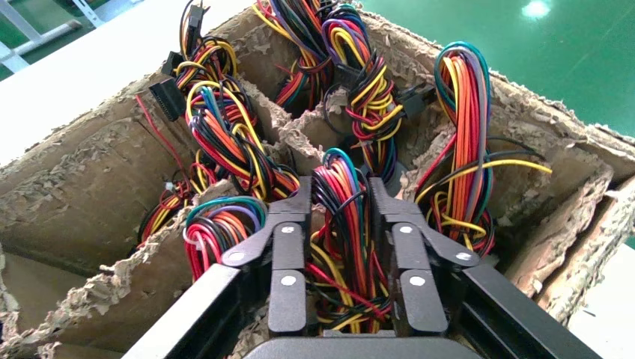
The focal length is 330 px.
- depth of pixel [342, 108] relative to pixel [463, 78], how much more
Reply in plain English.
- Roughly 66 mm.
- From where the camera stands, is pixel [549, 63] or pixel [563, 197] closer? Reply in plain English.
- The closer one is pixel [563, 197].
- Who's farther from the camera here, pixel [496, 154] or pixel [16, 45]? Reply in plain English.
- That would be pixel [16, 45].
- depth from camera for pixel [417, 150]
Reply in plain English.
- Around 231 mm.
- dist pixel [563, 197] to pixel [417, 150]? Reply in plain English.
- Somewhere around 90 mm.
